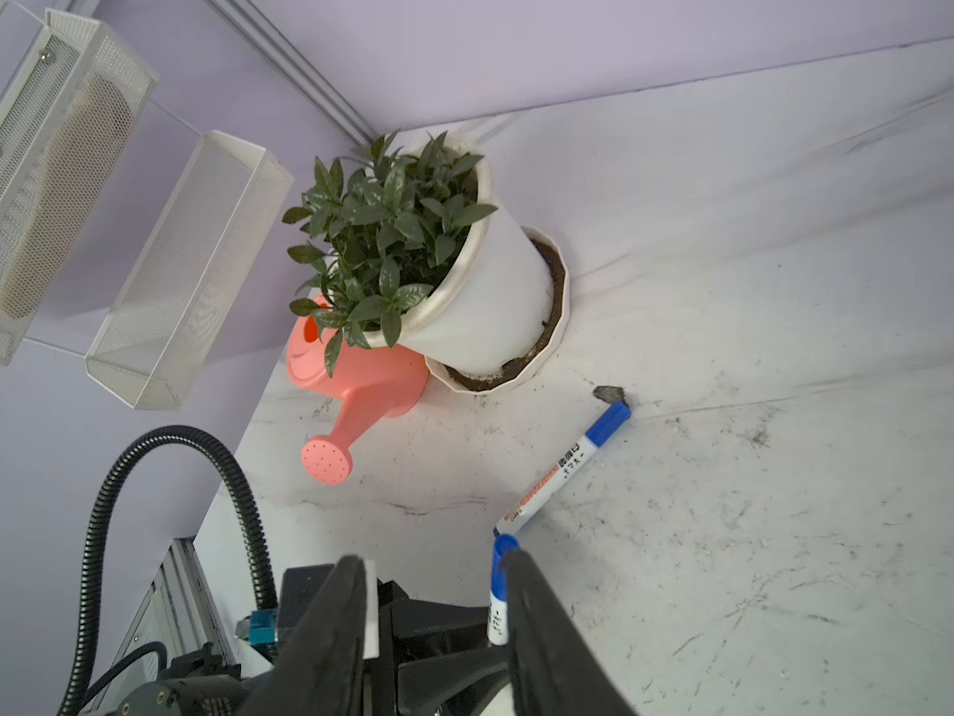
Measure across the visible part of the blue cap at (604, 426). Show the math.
Actual size ≈ 3.5 cm
Edges: (590, 441), (626, 405)
Size in pixels = sqrt((626 - 590)^2 + (441 - 405)^2) = 51 px
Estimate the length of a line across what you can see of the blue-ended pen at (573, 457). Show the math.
Actual size ≈ 13.3 cm
Edges: (499, 534), (626, 404)
Size in pixels = sqrt((626 - 499)^2 + (534 - 404)^2) = 182 px
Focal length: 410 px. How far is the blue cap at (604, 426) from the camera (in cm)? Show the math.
Depth = focal length * actual size / size in pixels = 410 * 3.5 / 51 = 28.1 cm
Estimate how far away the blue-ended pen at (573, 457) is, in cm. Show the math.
Depth = focal length * actual size / size in pixels = 410 * 13.3 / 182 = 30.0 cm
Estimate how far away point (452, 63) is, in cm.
48.6
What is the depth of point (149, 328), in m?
0.561
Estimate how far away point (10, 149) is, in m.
0.452
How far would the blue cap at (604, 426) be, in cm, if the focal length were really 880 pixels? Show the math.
Depth = focal length * actual size / size in pixels = 880 * 3.5 / 51 = 60.4 cm
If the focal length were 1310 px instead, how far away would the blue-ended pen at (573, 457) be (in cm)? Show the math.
Depth = focal length * actual size / size in pixels = 1310 * 13.3 / 182 = 95.7 cm
